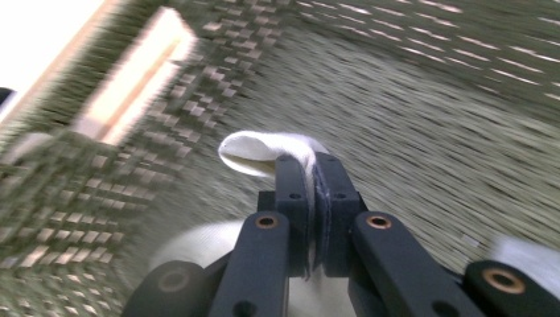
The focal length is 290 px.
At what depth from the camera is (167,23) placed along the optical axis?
15.2 centimetres

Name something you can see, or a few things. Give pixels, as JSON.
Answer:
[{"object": "white sock", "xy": [264, 147]}]

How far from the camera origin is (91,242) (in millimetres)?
187

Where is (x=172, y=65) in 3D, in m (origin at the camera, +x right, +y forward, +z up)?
(-0.064, 0.170, 0.055)

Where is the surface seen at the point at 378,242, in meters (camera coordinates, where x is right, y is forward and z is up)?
(0.022, 0.062, -0.019)

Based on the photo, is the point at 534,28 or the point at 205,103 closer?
the point at 534,28

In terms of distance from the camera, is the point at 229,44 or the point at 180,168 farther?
the point at 180,168

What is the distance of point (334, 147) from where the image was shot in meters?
0.198

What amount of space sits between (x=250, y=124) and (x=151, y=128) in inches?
2.83

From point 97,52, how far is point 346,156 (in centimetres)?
15.1

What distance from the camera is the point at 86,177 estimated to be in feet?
0.520

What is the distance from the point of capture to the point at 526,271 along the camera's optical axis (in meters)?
0.147

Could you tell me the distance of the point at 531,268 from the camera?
0.481 ft

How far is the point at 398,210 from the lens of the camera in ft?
0.572

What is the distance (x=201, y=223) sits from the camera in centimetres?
20.7

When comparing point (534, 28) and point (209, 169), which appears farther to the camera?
point (209, 169)

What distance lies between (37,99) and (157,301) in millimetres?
123

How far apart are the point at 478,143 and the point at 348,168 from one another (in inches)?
3.11
